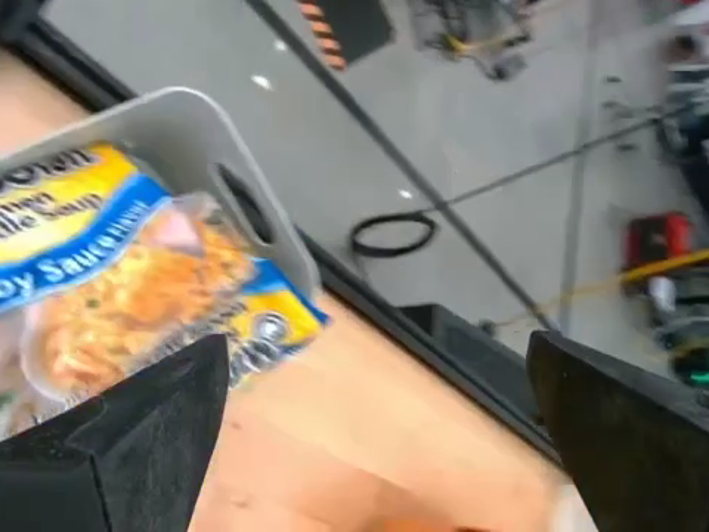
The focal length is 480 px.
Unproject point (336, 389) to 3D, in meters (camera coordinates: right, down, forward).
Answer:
(-0.016, 0.101, 0.389)

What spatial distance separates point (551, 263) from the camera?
9.542ft

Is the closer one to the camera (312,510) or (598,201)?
(312,510)

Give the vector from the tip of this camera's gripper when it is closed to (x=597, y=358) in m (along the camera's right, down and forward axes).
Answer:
(0.037, -0.004, -0.023)

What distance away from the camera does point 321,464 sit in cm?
36.7

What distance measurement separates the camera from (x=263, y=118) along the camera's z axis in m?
1.45

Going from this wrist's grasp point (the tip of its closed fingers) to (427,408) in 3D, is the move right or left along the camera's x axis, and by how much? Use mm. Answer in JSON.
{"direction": "right", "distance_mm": 65}

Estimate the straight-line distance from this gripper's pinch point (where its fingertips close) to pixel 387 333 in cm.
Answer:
33.4

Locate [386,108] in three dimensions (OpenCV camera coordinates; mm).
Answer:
(124, -628, 1920)

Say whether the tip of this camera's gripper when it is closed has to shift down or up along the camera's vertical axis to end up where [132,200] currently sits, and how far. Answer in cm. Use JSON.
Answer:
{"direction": "up", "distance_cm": 5.3}

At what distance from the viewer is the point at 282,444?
0.34 m

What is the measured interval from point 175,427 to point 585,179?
3926mm

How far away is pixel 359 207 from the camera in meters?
1.72

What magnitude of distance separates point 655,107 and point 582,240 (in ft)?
7.49

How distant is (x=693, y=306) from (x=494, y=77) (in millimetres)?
3039

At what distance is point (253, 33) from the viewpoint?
146.2cm

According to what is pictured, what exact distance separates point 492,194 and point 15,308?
2.47 m

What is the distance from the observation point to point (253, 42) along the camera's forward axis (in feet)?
4.78

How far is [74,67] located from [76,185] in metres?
0.08

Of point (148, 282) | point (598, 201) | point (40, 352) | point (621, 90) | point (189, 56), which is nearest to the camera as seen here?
point (40, 352)

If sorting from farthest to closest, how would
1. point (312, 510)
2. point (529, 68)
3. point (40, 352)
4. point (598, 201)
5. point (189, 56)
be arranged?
point (598, 201), point (529, 68), point (189, 56), point (312, 510), point (40, 352)

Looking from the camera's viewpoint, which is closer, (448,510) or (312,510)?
(312,510)

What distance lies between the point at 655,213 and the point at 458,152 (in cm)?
307.1

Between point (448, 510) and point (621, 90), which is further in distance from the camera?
point (621, 90)

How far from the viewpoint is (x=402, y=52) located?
2053 millimetres

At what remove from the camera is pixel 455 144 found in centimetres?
226.6

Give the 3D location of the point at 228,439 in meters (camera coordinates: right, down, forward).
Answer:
(-0.084, 0.115, 0.313)
